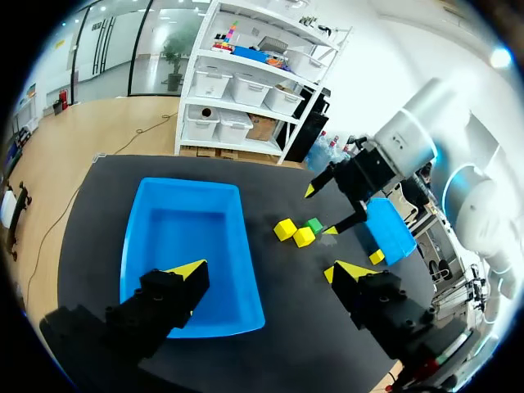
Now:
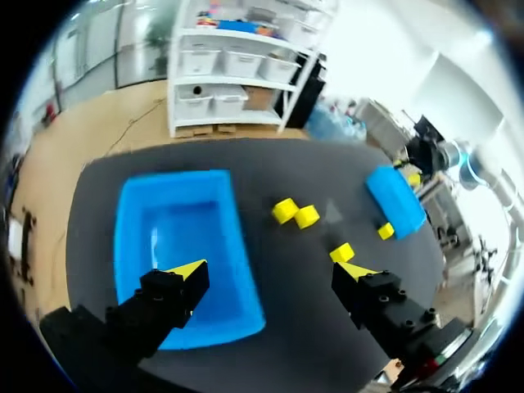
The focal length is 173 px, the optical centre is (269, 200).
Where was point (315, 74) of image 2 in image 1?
[318, 109]
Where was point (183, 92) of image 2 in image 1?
[193, 112]
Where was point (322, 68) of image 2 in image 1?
[325, 103]
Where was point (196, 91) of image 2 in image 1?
[204, 113]
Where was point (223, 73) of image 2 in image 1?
[233, 99]
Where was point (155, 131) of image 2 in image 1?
[161, 145]
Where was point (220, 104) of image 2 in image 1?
[226, 129]
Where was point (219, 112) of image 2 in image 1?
[224, 137]
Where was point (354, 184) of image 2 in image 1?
[348, 213]
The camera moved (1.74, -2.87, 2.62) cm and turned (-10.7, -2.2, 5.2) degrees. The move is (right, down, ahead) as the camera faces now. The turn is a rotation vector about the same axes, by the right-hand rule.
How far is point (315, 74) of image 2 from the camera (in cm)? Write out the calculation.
In image 1: (318, 109)
Lens distortion: too large to triangulate
Depth by eye ≈ 131.9 cm
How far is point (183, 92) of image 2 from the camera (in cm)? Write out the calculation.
In image 1: (193, 112)
Lens distortion: too large to triangulate
Depth by eye ≈ 104.4 cm
